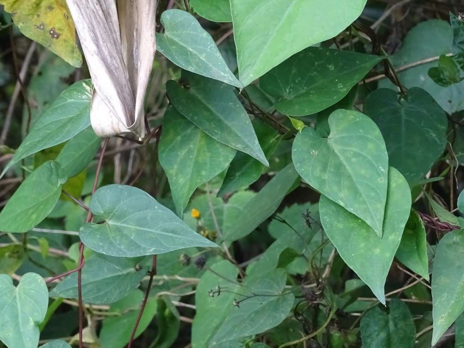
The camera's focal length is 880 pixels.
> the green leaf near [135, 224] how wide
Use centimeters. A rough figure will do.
4 cm
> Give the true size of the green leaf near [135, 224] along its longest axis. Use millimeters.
84 mm
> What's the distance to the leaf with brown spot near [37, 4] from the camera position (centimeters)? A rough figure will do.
61 cm
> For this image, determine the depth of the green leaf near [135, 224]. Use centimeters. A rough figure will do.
57 cm
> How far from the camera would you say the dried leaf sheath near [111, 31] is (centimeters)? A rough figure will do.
57 cm
